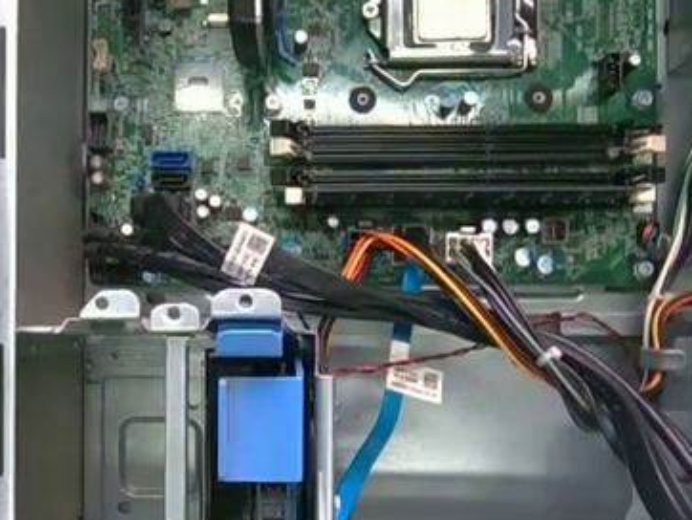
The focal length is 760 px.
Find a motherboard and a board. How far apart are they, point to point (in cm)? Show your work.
Motherboard: at (341, 50), depth ~ 33.3 cm
Board: at (171, 90), depth ~ 33.7 cm
Difference in the image plane ~ 7.7 cm
Depth difference = 33.7 - 33.3 = 0.4 cm
Total distance = sqrt(difference in the image plane**2 + depth difference**2) = sqrt(7.7**2 + 0.4**2) = 7.7 cm
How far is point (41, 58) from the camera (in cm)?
26.7
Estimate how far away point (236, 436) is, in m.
0.190
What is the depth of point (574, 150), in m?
0.317
